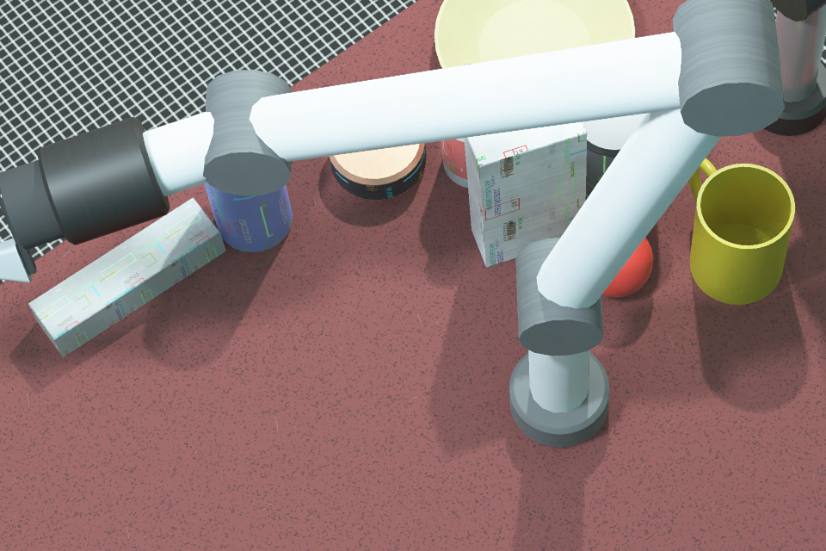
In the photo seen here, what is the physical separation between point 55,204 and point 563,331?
376 mm

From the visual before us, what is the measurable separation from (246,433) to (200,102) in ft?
3.843

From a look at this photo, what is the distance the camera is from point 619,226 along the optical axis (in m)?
1.397

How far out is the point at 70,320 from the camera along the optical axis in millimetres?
1738

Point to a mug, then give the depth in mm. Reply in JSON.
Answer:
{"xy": [740, 219], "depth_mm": 1770}

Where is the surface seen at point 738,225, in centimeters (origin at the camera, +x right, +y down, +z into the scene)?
(27.8, -4.2, 177.5)

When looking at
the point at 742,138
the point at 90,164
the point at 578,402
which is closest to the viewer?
the point at 90,164

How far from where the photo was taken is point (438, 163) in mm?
1827

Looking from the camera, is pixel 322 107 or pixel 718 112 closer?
pixel 718 112

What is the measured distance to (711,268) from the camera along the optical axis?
170.7 centimetres

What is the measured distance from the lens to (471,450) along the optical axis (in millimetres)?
1701

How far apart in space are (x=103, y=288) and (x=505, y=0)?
456mm

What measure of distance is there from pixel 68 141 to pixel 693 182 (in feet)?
1.846

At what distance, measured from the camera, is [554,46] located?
6.134ft

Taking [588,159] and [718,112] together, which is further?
[588,159]

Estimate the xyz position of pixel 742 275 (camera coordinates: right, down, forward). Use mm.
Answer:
(269, 0, 1699)

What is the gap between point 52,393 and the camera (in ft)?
5.737

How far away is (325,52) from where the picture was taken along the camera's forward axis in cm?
284.7
